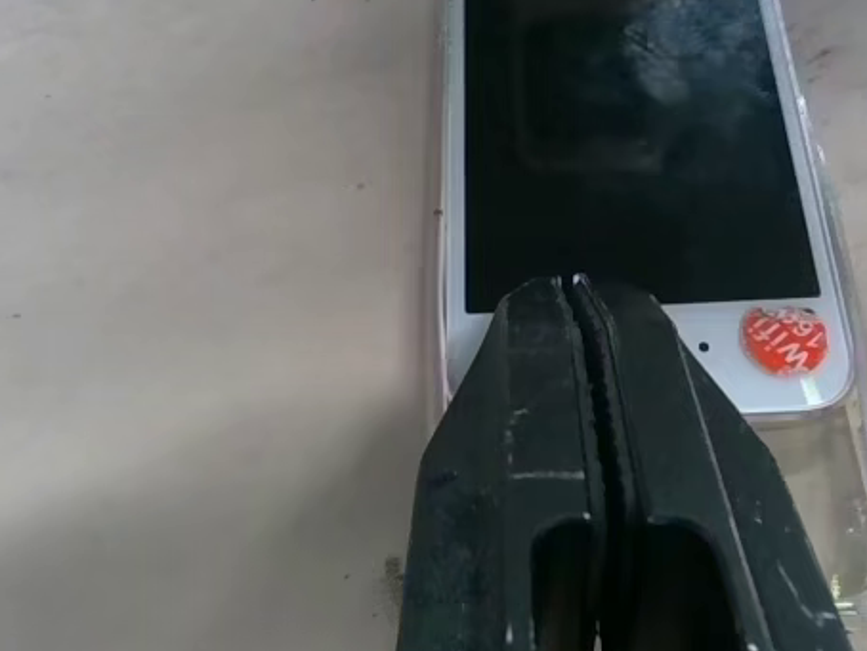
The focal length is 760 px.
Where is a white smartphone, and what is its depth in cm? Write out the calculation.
Location: (629, 144)
Edges: (445, 113), (804, 113)
Size in pixels = 804 − 445 = 359 px
Actual size ≈ 5.5 cm
Depth = focal length × actual size ÷ size in pixels = 760 × 5.5 ÷ 359 = 11.6 cm
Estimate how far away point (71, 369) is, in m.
0.111
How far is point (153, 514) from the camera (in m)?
0.100
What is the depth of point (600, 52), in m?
0.122
